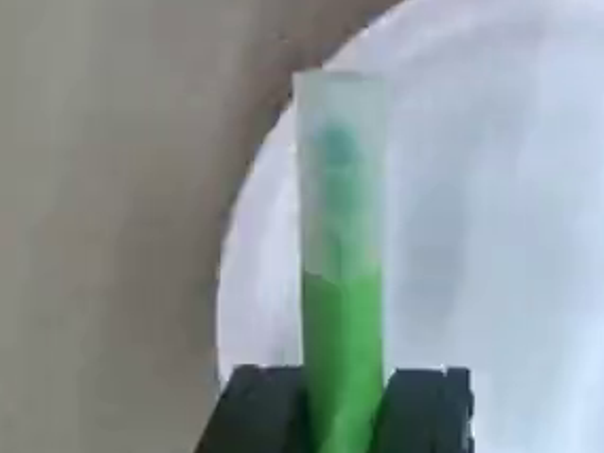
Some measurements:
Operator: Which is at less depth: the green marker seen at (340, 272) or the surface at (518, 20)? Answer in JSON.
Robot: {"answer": "green marker seen at (340, 272)"}
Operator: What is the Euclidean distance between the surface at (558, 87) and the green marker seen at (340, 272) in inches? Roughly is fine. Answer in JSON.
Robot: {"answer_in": 4}
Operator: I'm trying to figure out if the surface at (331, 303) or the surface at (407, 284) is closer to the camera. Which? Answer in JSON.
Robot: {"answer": "surface at (331, 303)"}
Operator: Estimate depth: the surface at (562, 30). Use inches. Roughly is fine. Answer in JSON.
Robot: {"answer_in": 8}
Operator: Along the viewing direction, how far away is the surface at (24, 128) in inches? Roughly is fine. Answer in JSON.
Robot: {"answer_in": 8}
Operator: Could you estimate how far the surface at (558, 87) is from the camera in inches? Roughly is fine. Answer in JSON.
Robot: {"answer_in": 8}
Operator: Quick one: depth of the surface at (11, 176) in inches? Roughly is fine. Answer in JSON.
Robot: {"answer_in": 8}
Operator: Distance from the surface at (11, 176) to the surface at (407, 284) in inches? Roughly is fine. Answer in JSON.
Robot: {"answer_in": 4}
